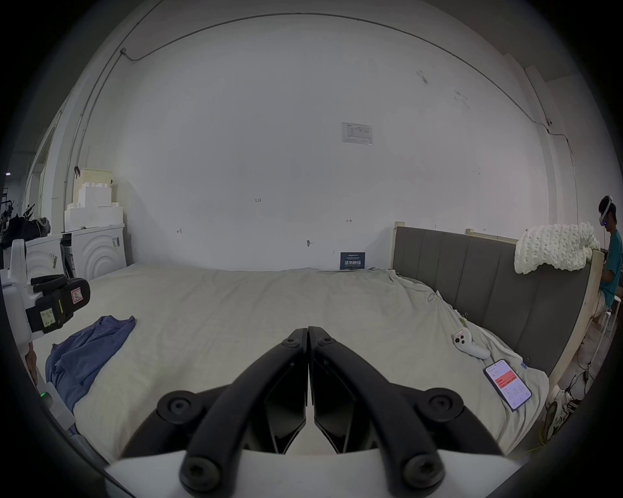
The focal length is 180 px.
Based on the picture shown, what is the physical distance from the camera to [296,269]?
46.79 inches

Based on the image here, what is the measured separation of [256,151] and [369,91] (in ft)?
3.301

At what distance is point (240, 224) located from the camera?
1182 millimetres

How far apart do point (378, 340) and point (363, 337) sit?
44mm

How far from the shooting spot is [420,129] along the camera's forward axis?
1.115 m

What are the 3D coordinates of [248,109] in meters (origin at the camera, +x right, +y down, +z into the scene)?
(-0.456, -1.012, 1.031)

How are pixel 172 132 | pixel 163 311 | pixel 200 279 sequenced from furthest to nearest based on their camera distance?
pixel 172 132, pixel 200 279, pixel 163 311

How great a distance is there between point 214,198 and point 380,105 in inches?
55.96

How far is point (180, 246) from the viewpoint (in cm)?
117.3

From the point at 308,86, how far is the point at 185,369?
1.683 metres

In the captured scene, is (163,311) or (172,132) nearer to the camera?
(163,311)

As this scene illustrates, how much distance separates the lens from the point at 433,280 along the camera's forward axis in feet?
2.337

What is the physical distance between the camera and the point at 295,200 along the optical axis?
1179mm

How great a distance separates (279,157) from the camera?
112.1 cm

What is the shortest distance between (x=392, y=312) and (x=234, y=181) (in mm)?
1192

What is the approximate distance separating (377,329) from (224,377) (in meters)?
0.447

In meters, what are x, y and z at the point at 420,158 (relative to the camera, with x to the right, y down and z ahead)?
(0.847, -0.712, 1.161)

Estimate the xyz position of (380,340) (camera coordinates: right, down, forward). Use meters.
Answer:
(0.195, 0.261, 0.463)

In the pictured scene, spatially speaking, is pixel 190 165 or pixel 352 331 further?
pixel 190 165

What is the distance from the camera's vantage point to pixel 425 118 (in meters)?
1.093

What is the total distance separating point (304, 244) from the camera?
122.9 cm

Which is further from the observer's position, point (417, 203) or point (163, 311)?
point (417, 203)

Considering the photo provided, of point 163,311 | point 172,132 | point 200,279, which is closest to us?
point 163,311
